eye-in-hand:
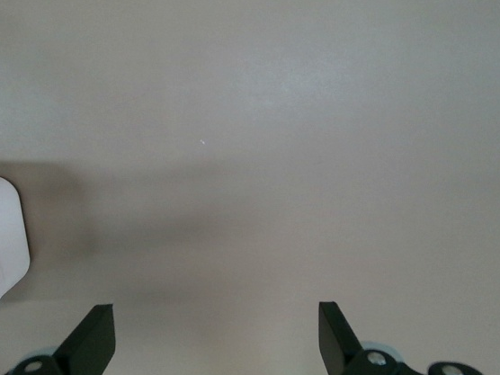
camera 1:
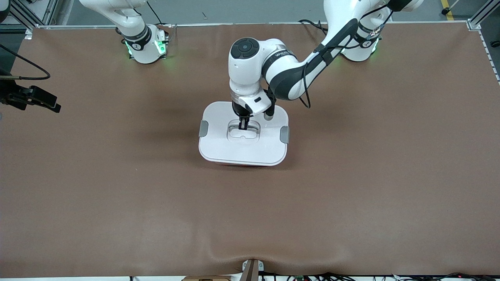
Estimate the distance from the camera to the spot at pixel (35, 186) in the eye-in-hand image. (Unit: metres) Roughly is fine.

0.60 m.

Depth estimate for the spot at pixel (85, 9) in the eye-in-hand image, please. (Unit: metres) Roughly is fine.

Maybe 0.54 m.

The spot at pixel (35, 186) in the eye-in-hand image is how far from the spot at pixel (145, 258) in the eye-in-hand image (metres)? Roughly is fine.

About 0.23 m apart.

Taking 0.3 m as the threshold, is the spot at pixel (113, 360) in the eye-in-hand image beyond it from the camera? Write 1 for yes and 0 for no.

1

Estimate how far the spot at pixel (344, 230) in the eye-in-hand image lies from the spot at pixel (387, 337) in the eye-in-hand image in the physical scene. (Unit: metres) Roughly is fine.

About 0.23 m.

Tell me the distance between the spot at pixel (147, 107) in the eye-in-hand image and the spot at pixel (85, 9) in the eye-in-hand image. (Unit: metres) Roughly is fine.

approx 0.18 m

